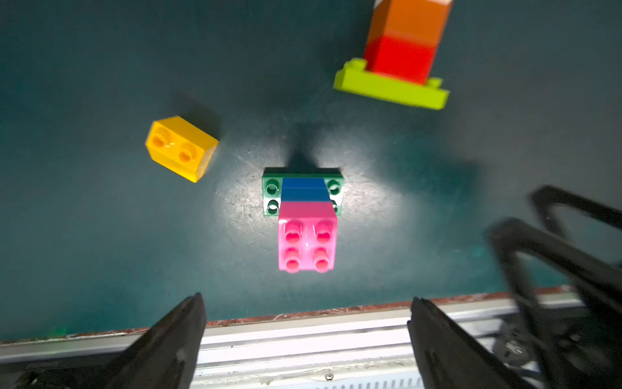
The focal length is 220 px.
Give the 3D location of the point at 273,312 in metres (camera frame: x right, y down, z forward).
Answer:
(-0.035, 0.119, 0.226)

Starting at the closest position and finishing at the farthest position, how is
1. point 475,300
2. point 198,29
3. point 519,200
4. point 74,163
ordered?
point 198,29, point 74,163, point 519,200, point 475,300

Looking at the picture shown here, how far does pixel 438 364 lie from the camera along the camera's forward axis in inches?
3.20

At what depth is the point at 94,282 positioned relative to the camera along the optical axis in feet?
0.658

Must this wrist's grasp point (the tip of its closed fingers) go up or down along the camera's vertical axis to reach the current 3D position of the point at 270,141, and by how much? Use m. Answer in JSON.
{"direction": "up", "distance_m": 0.085}

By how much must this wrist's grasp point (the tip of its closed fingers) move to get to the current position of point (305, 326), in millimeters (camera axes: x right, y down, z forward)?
(-3, 87, 138)

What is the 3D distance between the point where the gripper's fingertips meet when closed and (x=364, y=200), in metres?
0.110

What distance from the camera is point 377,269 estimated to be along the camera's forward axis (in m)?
0.212

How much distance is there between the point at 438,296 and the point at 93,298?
0.344 meters

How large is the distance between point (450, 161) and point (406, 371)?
24.4 centimetres

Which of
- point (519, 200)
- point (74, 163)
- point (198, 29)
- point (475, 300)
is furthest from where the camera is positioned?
point (475, 300)

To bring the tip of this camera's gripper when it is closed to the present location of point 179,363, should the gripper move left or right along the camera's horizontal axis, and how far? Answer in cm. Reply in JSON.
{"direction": "left", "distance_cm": 4.8}

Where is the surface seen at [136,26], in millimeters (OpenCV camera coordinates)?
(-107, -96, 136)

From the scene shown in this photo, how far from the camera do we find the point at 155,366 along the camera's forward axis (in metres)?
0.065

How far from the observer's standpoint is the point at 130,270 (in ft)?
0.651

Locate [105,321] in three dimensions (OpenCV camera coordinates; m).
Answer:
(-0.204, 0.125, 0.218)

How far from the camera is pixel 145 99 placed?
0.151 m

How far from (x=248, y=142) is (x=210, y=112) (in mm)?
32

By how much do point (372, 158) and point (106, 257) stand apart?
24.4 centimetres

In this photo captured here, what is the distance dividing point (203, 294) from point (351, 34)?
24.1cm

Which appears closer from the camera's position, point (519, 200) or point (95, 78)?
point (95, 78)

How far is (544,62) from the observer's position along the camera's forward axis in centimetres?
15.5

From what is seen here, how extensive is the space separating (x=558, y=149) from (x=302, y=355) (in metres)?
0.307

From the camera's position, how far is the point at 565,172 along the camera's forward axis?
185 mm

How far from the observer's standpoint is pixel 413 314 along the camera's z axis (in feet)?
0.315

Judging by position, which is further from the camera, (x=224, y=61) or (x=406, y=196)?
(x=406, y=196)

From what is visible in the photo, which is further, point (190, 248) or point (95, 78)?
point (190, 248)
